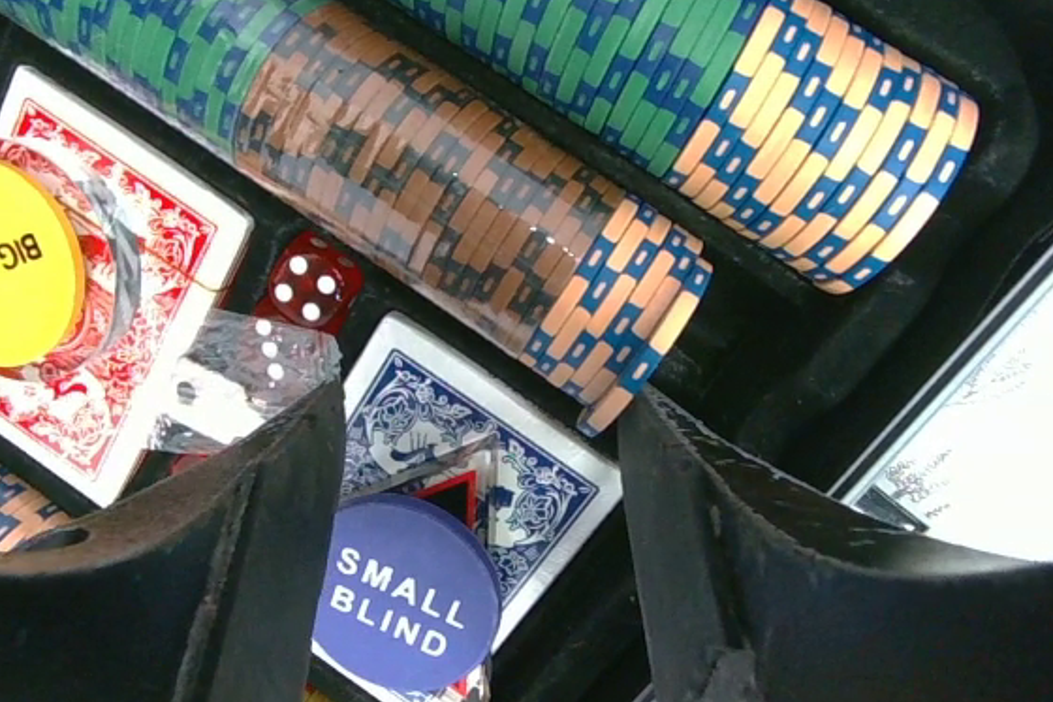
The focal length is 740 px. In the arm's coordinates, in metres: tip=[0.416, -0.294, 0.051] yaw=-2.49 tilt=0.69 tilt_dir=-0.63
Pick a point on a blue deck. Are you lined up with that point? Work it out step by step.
Blue deck: at (506, 416)
Going straight down, the gripper lands at: (491, 386)
Offset right in the image ≈ 0.004 m
Offset up in the image ≈ -0.007 m
Image right, in the arm's axes = (cos(yaw), sin(yaw)) = (cos(-2.49), sin(-2.49)) = (-0.795, -0.606)
Image up, in the arm's axes = (-sin(yaw), cos(yaw)) = (0.606, -0.795)
Move = offset right * image right + offset up * image up = 0.004 * (-0.795, -0.606) + (-0.007) * (0.606, -0.795) = (-0.007, 0.003) m
Goal = tip + move = (0.416, -0.294) + (-0.007, 0.003) = (0.409, -0.291) m
Length of the move = sqrt((-0.007)^2 + 0.003^2) = 0.008 m
Lined up (within 0.02 m)? 0.008 < 0.02, so yes
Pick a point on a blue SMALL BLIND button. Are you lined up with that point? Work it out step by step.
Blue SMALL BLIND button: at (407, 595)
Going straight down, the gripper lands at: (491, 386)
Offset right in the image ≈ -0.015 m
Offset up in the image ≈ -0.045 m
Image right, in the arm's axes = (cos(yaw), sin(yaw)) = (cos(-2.49), sin(-2.49)) = (-0.795, -0.606)
Image up, in the arm's axes = (-sin(yaw), cos(yaw)) = (0.606, -0.795)
Move = offset right * image right + offset up * image up = -0.015 * (-0.795, -0.606) + (-0.045) * (0.606, -0.795) = (-0.015, 0.045) m
Goal = tip + move = (0.416, -0.294) + (-0.015, 0.045) = (0.401, -0.249) m
Length of the move = sqrt((-0.015)^2 + 0.045^2) = 0.047 m
Lined up (within 0.02 m)? 0.047 >= 0.02, so no
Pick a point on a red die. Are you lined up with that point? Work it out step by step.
Red die: at (311, 287)
Going straight down, the gripper lands at: (491, 386)
Offset right in the image ≈ -0.040 m
Offset up in the image ≈ 0.020 m
Image right, in the arm's axes = (cos(yaw), sin(yaw)) = (cos(-2.49), sin(-2.49)) = (-0.795, -0.606)
Image up, in the arm's axes = (-sin(yaw), cos(yaw)) = (0.606, -0.795)
Move = offset right * image right + offset up * image up = -0.040 * (-0.795, -0.606) + 0.020 * (0.606, -0.795) = (0.044, 0.008) m
Goal = tip + move = (0.416, -0.294) + (0.044, 0.008) = (0.460, -0.286) m
Length of the move = sqrt(0.044^2 + 0.008^2) = 0.045 m
Lined up (within 0.02 m)? 0.045 >= 0.02, so no
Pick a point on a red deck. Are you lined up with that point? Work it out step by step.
Red deck: at (57, 396)
Going straight down, the gripper lands at: (491, 386)
Offset right in the image ≈ -0.111 m
Offset up in the image ≈ -0.010 m
Image right, in the arm's axes = (cos(yaw), sin(yaw)) = (cos(-2.49), sin(-2.49)) = (-0.795, -0.606)
Image up, in the arm's axes = (-sin(yaw), cos(yaw)) = (0.606, -0.795)
Move = offset right * image right + offset up * image up = -0.111 * (-0.795, -0.606) + (-0.010) * (0.606, -0.795) = (0.082, 0.075) m
Goal = tip + move = (0.416, -0.294) + (0.082, 0.075) = (0.498, -0.219) m
Length of the move = sqrt(0.082^2 + 0.075^2) = 0.111 m
Lined up (within 0.02 m)? 0.111 >= 0.02, so no
